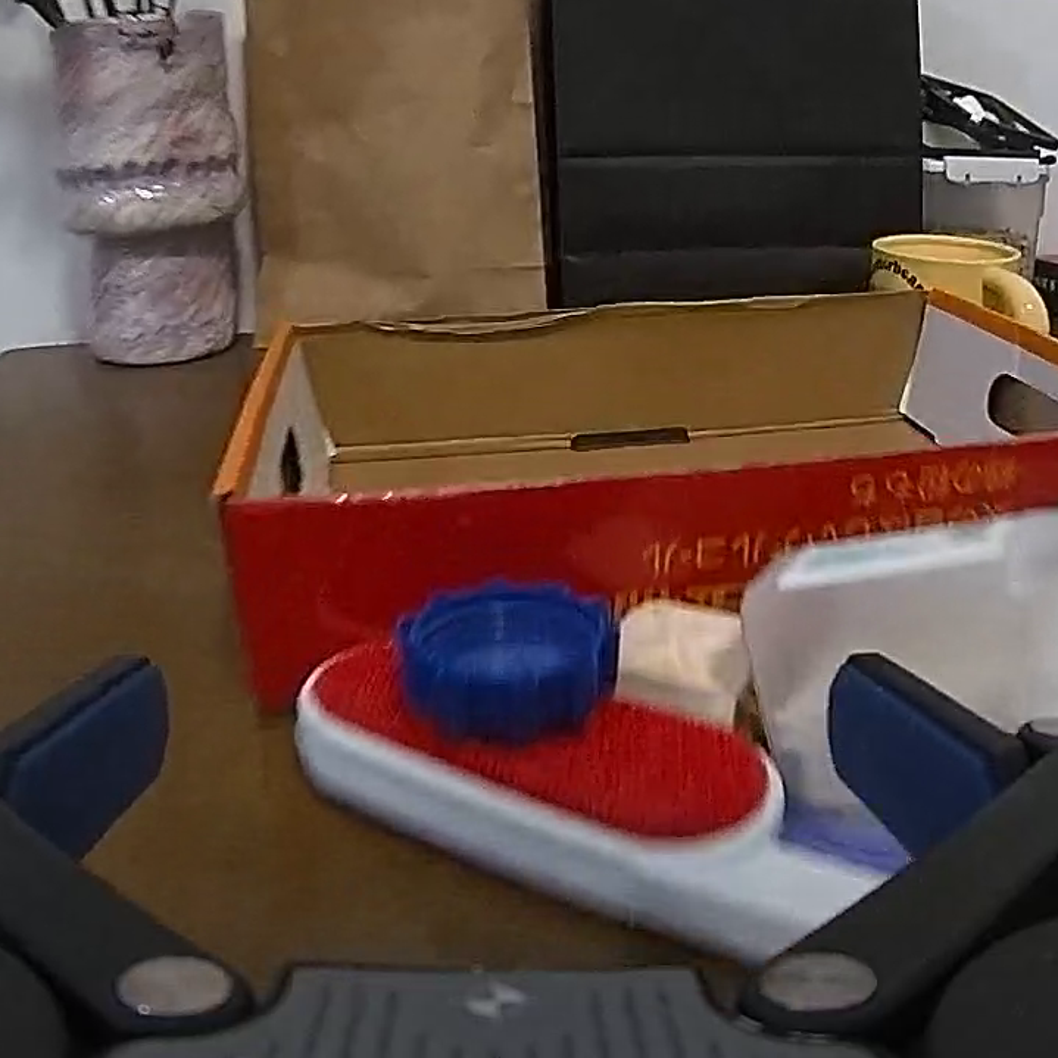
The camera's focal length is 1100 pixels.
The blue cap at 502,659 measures 0.05 m across.
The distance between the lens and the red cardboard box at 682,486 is 0.31 m.
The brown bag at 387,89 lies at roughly 0.73 m from the camera.
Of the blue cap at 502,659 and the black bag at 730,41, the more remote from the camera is the black bag.
